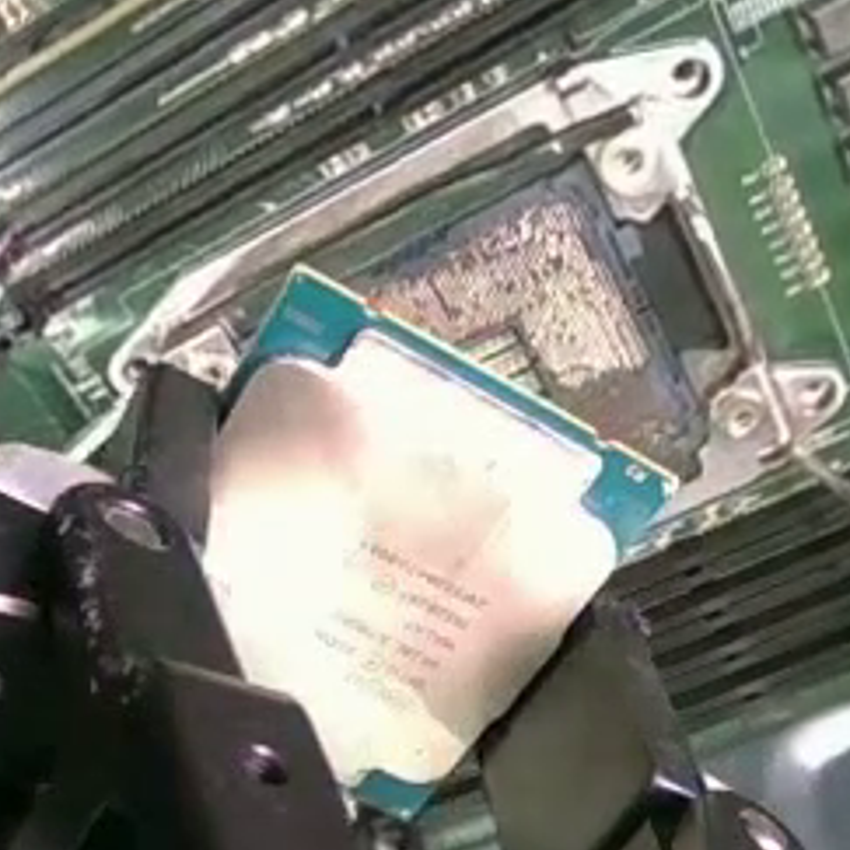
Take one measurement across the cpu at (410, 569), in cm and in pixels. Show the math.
True span ≈ 4.2 cm
Edges: (218, 446), (548, 657)
Span in the image = sqrt((548 - 218)^2 + (657 - 446)^2) = 392 px
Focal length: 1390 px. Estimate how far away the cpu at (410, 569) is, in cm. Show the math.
Depth = focal length * true span / span in the image = 1390 * 4.2 / 392 = 14.9 cm
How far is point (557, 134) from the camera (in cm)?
20.2
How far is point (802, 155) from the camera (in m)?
0.20
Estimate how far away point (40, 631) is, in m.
0.11
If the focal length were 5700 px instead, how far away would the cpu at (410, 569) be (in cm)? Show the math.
Depth = focal length * true span / span in the image = 5700 * 4.2 / 392 = 61.1 cm
